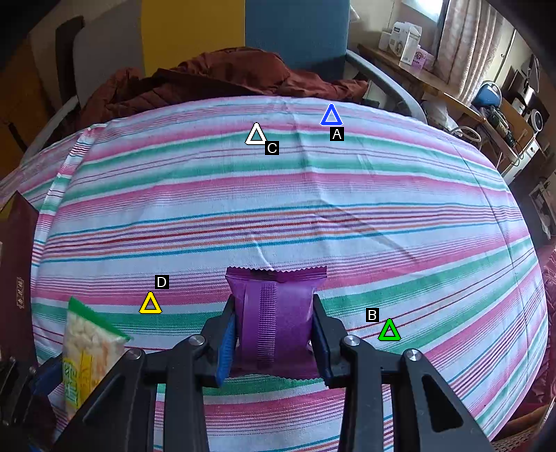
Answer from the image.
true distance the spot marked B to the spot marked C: 22 cm
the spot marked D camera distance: 13 cm
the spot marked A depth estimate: 24 cm
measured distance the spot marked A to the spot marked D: 30 cm
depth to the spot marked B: 13 cm
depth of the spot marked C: 21 cm
